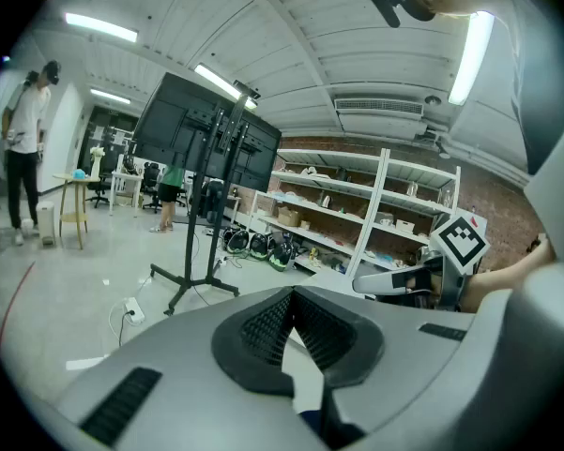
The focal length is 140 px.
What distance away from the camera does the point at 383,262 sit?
1.480 meters

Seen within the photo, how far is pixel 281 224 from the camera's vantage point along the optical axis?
229.8 centimetres

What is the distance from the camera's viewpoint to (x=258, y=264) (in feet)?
6.616

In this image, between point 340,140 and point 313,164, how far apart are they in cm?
72.6

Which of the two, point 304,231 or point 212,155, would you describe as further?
point 304,231

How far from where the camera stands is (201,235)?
2.398 metres

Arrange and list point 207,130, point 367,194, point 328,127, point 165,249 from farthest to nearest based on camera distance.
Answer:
point 328,127
point 367,194
point 165,249
point 207,130

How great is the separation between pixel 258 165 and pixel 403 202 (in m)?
1.957

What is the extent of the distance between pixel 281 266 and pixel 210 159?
5.063 feet

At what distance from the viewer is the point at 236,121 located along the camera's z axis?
943mm

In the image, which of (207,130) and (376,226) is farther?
(376,226)

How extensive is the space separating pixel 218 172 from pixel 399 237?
2594 millimetres

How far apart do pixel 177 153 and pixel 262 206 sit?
2.601 m

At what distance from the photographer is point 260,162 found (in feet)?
4.215

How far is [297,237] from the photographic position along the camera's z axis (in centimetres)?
262.5

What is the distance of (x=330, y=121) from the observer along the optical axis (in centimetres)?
238.6

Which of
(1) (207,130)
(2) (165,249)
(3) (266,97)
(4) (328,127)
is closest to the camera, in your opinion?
(1) (207,130)

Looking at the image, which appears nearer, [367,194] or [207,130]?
[207,130]

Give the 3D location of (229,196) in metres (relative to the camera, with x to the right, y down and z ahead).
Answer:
(-1.351, -0.739, 3.495)

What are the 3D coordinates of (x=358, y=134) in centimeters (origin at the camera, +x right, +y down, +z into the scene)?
(136.8, -164.9, 209.7)

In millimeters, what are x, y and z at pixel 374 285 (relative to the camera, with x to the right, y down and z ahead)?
(124, 82, 162)

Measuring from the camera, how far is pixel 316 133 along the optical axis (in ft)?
8.562

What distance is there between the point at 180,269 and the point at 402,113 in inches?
132.78
